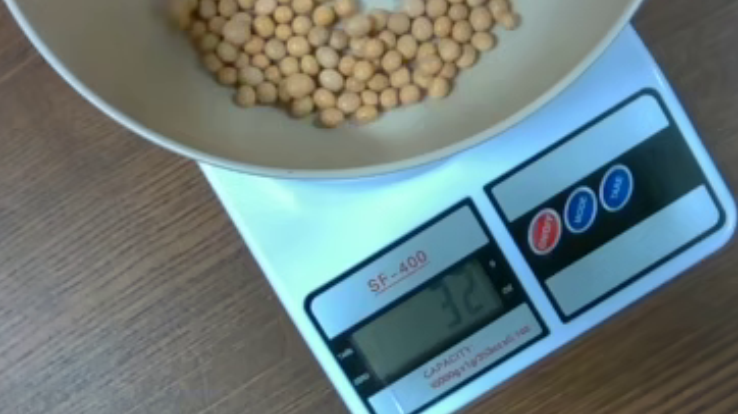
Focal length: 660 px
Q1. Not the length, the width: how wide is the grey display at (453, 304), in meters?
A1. 0.021m

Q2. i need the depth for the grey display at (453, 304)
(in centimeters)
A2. 22.9cm

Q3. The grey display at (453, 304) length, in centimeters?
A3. 5.1cm

